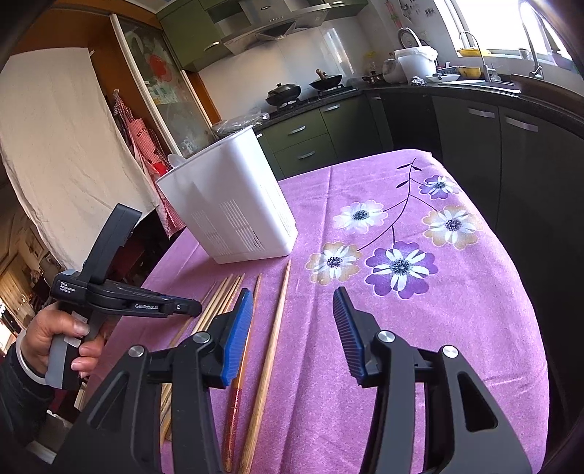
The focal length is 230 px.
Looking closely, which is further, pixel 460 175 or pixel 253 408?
pixel 460 175

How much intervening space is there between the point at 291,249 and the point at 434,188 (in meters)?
0.219

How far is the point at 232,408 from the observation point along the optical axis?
0.474 feet

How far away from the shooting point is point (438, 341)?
0.127 metres

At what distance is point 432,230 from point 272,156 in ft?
5.518

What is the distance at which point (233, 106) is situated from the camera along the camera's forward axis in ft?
6.198

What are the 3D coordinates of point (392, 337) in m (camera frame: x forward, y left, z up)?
(0.079, -0.042, -0.039)

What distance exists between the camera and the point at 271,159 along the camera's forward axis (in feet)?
5.693

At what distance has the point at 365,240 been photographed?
246 mm

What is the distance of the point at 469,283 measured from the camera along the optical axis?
145mm

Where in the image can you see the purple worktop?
(421,343)

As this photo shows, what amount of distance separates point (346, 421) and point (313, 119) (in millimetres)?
1783

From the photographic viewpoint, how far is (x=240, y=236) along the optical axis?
0.908ft

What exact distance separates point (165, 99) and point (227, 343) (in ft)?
5.402

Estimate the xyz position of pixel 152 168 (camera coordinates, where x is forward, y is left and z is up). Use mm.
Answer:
(1092, 804, 420)

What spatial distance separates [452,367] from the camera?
5.6 centimetres

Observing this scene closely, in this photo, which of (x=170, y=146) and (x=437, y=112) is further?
(x=170, y=146)
